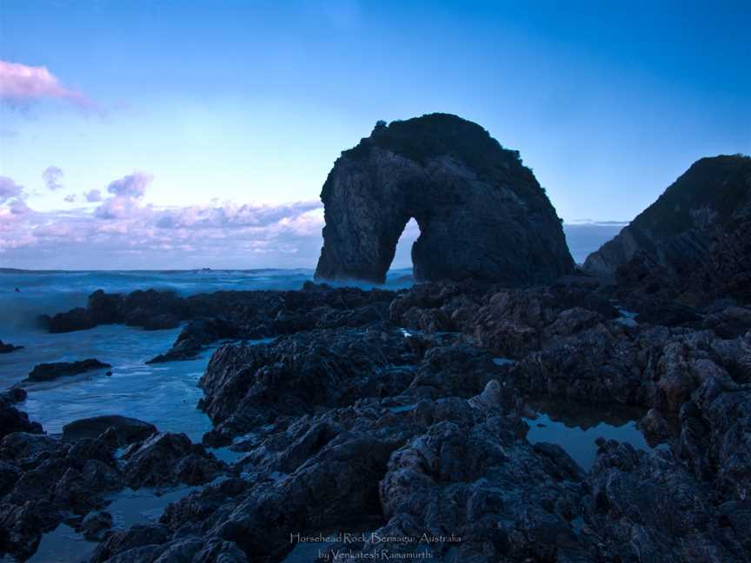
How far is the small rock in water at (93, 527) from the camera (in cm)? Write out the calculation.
Endpoints: (79, 525), (113, 525)
Real span: about 30.0 cm
Span in the image = 113 - 79 = 34 px
Focal length: about 520 px
Depth = focal length * real span / span in the image = 520 * 30.0 / 34 = 458.8 cm
